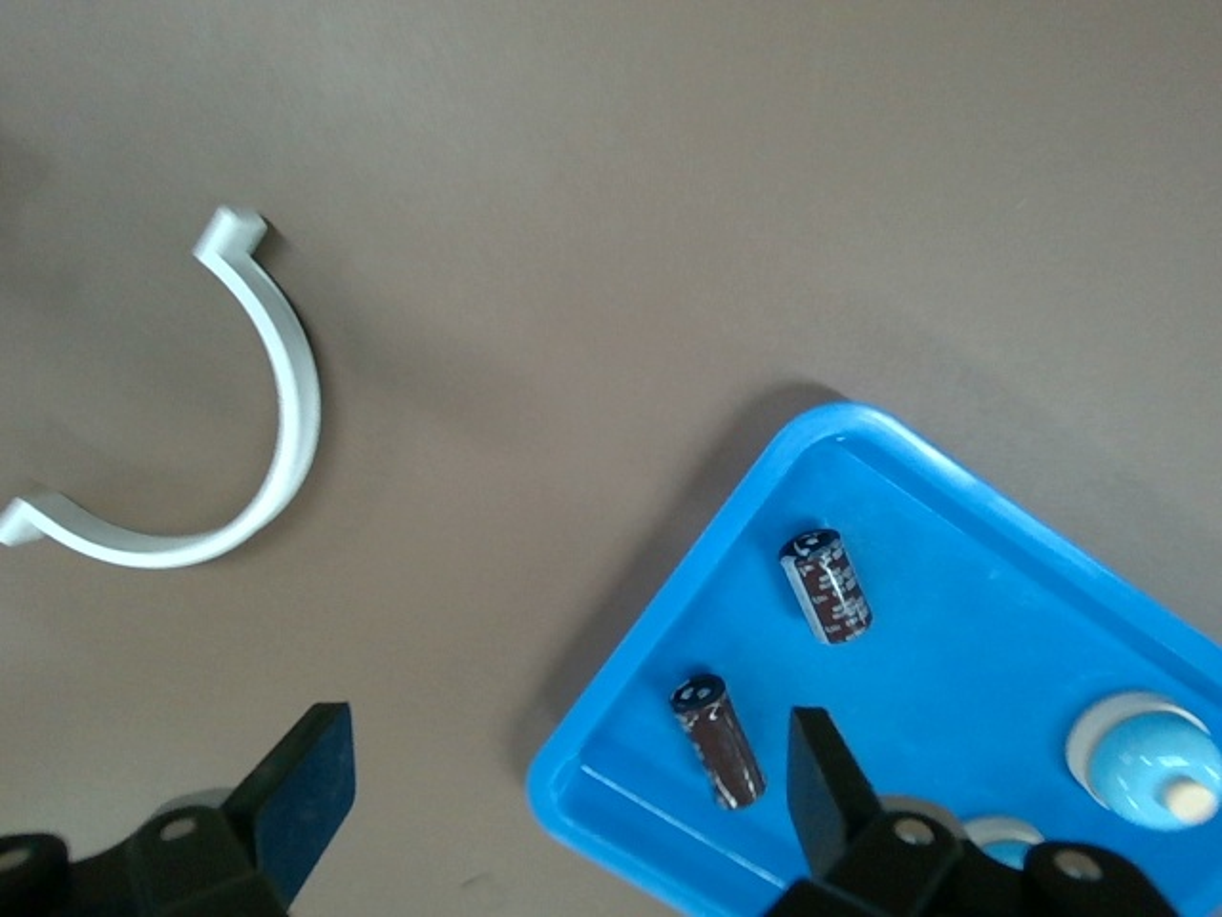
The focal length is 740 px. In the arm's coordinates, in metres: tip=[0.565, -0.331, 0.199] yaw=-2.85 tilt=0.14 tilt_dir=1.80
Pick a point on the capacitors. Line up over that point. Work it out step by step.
Capacitors: at (718, 738)
Going straight down, the gripper lands at: (599, 502)
Offset right in the image ≈ 0.056 m
Offset up in the image ≈ -0.112 m
Image right, in the arm's axes = (cos(yaw), sin(yaw)) = (cos(-2.85), sin(-2.85)) = (-0.958, -0.287)
Image up, in the arm's axes = (-sin(yaw), cos(yaw)) = (0.287, -0.958)
Move = offset right · image right + offset up · image up = 0.056 · (-0.958, -0.287) + (-0.112) · (0.287, -0.958) = (-0.086, 0.091) m
New position = tip + move = (0.565, -0.331) + (-0.086, 0.091) = (0.479, -0.240) m
Length of the move = √((-0.086)² + 0.091²) = 0.125 m
Lined up before the move (within 0.02 m)? 0.125 ≥ 0.02, so no
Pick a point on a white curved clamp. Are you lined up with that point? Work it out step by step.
White curved clamp: at (298, 413)
Going straight down, the gripper lands at: (599, 502)
Offset right in the image ≈ -0.132 m
Offset up in the image ≈ 0.049 m
Image right, in the arm's axes = (cos(yaw), sin(yaw)) = (cos(-2.85), sin(-2.85)) = (-0.958, -0.287)
Image up, in the arm's axes = (-sin(yaw), cos(yaw)) = (0.287, -0.958)
Move = offset right · image right + offset up · image up = -0.132 · (-0.958, -0.287) + 0.049 · (0.287, -0.958) = (0.141, -0.009) m
New position = tip + move = (0.565, -0.331) + (0.141, -0.009) = (0.706, -0.340) m
Length of the move = √(0.141² + (-0.009)²) = 0.141 m
Lined up (within 0.02 m)? 0.141 ≥ 0.02, so no
